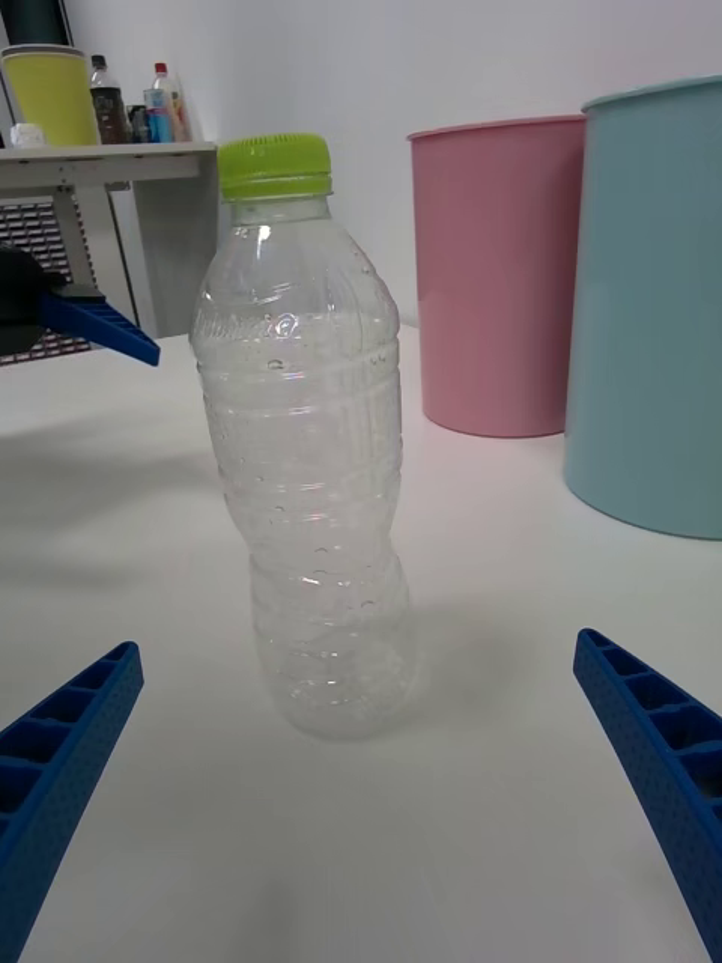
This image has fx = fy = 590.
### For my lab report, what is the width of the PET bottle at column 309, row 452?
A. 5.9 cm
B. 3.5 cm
A

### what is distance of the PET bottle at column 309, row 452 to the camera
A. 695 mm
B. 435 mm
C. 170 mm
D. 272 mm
C

